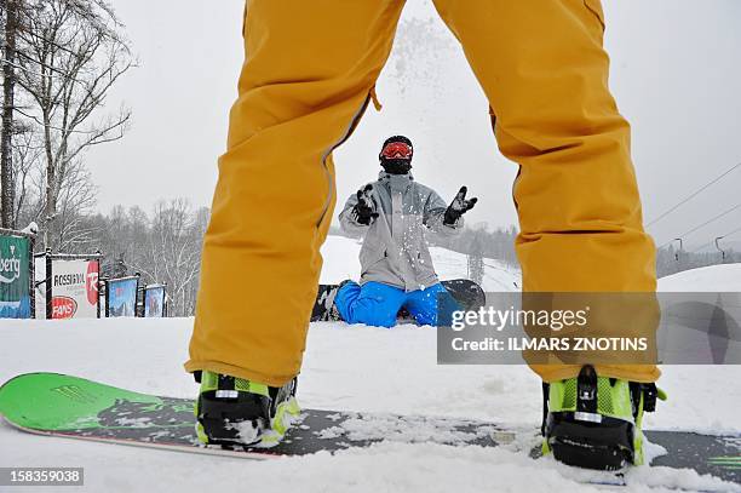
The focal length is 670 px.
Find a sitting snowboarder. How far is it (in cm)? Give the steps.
Pixel: (397, 242)
Opposite edges: (383, 325), (409, 141)
Apparent span = √((409 - 383)² + (325 - 141)²) = 186 px
Physical span ≈ 122.4 cm
Distance = focal length × physical span / apparent span = 670 × 122.4 / 186 = 440.9 cm
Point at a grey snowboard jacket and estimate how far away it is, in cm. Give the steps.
Pixel: (398, 231)
Opposite edges: (396, 286), (402, 175)
Apparent span = √((402 - 396)² + (286 - 175)²) = 111 px
Physical span ≈ 74.4 cm
Distance = focal length × physical span / apparent span = 670 × 74.4 / 111 = 449.1 cm
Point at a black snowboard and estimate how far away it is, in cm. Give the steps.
Pixel: (453, 286)
Opposite edges: (314, 307), (484, 294)
Apparent span = √((484 - 314)² + (307 - 294)²) = 170 px
Physical span ≈ 117.0 cm
Distance = focal length × physical span / apparent span = 670 × 117.0 / 170 = 461.1 cm
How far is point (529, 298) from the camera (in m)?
1.79
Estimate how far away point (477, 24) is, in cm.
180.5
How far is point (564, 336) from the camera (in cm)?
175.0
